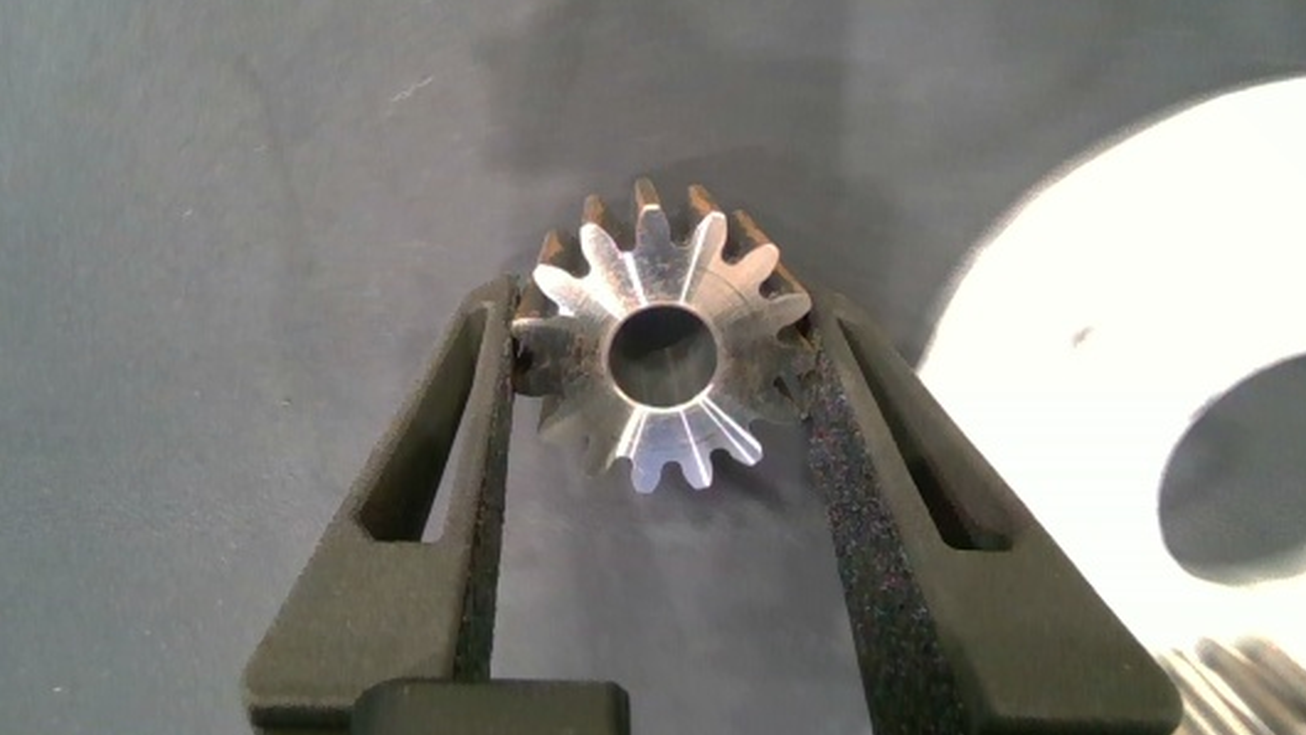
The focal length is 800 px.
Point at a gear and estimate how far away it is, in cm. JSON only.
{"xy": [678, 297], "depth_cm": 11.7}
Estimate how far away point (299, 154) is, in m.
0.143
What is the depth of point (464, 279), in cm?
14.8
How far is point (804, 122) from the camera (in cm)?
13.5
